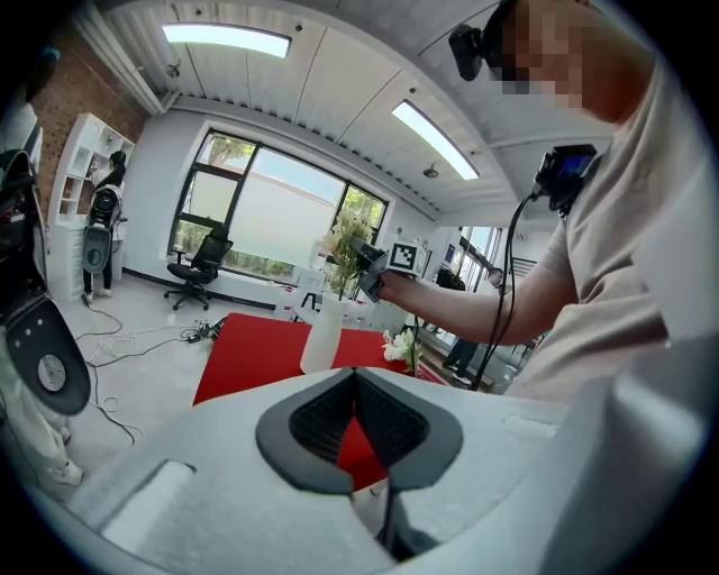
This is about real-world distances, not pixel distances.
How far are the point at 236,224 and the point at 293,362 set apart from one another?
2.942 metres

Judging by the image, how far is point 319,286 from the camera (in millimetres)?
2545

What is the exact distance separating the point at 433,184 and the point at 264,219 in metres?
3.047

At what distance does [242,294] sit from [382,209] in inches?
124.53

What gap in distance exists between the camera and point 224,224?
89.96 inches

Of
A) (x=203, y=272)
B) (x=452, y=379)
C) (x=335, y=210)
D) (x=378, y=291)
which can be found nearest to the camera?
(x=378, y=291)

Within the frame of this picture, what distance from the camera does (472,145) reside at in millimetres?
1437

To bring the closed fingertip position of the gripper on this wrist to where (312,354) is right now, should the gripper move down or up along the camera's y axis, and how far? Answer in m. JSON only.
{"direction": "down", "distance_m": 0.138}

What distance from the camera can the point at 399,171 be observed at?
2.633m

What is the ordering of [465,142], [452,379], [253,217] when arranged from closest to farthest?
[465,142] < [452,379] < [253,217]

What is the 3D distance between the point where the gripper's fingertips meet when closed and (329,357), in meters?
0.379

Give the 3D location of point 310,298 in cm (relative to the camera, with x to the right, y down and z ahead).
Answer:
(-63.2, 18.3, 228.2)

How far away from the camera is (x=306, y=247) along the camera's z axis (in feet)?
10.008

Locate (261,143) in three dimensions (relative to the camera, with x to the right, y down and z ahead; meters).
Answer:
(-1.604, -2.392, 2.134)

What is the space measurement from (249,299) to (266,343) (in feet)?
7.911

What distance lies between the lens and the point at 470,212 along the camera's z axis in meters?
2.897

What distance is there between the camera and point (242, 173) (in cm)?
220.1

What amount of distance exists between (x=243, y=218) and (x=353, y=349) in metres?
2.928

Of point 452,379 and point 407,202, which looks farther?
point 407,202

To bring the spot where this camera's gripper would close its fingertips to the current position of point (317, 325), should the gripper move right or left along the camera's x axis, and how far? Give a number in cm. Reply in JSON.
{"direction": "left", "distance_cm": 11.3}

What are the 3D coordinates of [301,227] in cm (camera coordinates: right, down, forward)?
(-99.8, -104.8, 292.0)

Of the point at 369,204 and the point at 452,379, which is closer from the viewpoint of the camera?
the point at 452,379

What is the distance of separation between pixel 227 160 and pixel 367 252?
11.139 ft

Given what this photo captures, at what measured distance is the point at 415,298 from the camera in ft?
1.136

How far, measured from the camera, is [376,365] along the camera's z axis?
61.5 centimetres

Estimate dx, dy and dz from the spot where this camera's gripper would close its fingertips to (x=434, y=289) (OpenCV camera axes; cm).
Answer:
(15.3, -4.4, 22.4)

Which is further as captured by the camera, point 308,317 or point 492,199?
point 492,199
